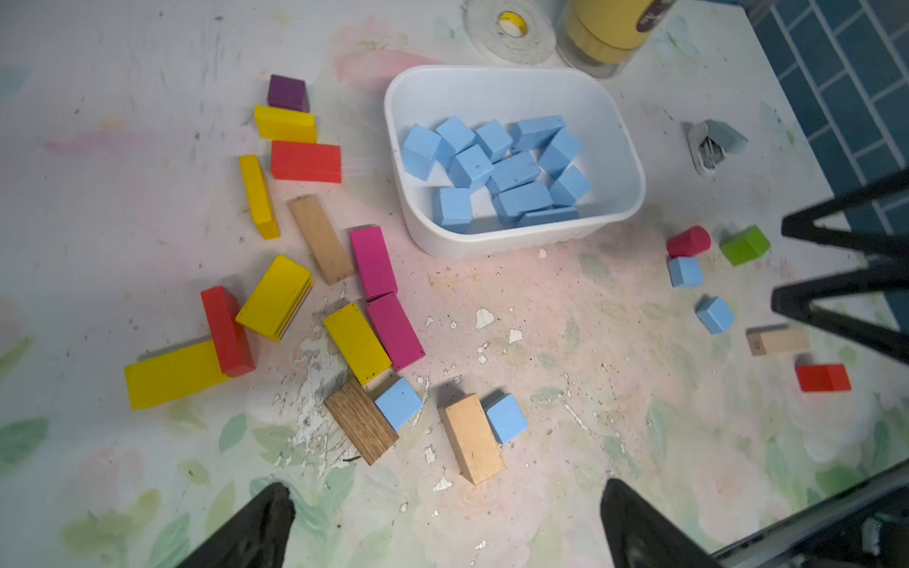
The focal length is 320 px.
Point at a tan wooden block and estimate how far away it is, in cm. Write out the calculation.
Location: (314, 221)
Edge pixels: (302, 197), (343, 279)
Span in pixels = √((343 − 302)² + (279 − 197)²) = 92 px
Real span ≈ 8.1 cm
Depth = focal length × real span / span in pixels = 320 × 8.1 / 92 = 28.2 cm
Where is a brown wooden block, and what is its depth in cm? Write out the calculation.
Location: (352, 407)
Edge pixels: (338, 389), (384, 451)
Span in pixels = √((384 − 338)² + (451 − 389)²) = 77 px
Real span ≈ 5.8 cm
Depth = focal length × real span / span in pixels = 320 × 5.8 / 77 = 24.1 cm
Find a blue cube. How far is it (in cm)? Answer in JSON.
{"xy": [506, 419], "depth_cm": 27.6}
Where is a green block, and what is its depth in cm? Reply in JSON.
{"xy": [746, 245], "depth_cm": 38.8}
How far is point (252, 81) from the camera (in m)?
0.314
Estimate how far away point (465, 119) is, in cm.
31.9
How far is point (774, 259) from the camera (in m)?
0.440
